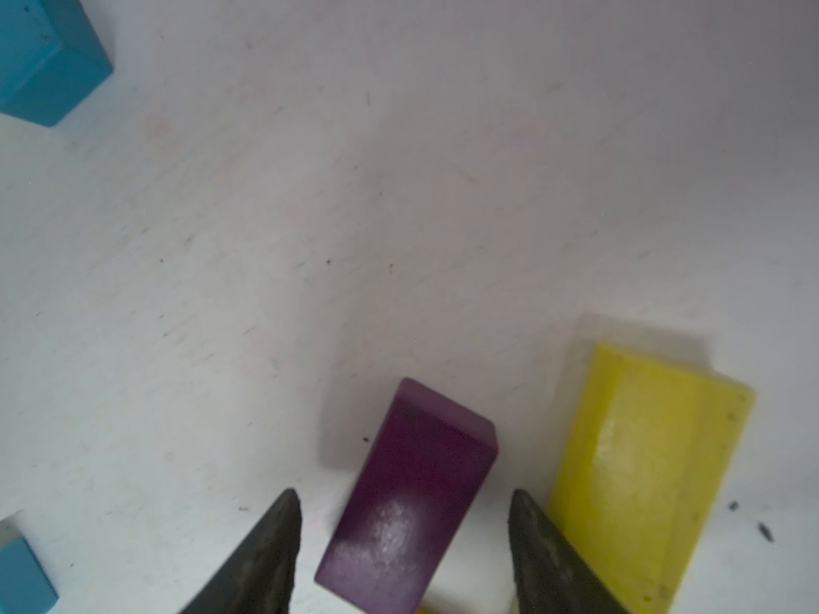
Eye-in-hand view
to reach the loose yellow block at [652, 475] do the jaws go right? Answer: Yep.
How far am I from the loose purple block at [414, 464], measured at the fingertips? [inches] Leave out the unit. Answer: 0.7
